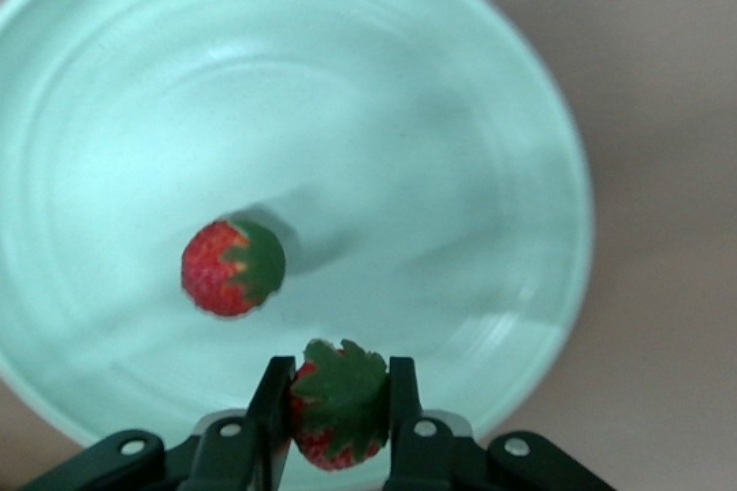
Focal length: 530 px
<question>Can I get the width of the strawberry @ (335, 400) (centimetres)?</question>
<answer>2.5</answer>
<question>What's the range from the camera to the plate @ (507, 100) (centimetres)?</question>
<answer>15.5</answer>
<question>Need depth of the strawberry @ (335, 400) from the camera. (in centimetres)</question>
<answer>13.3</answer>
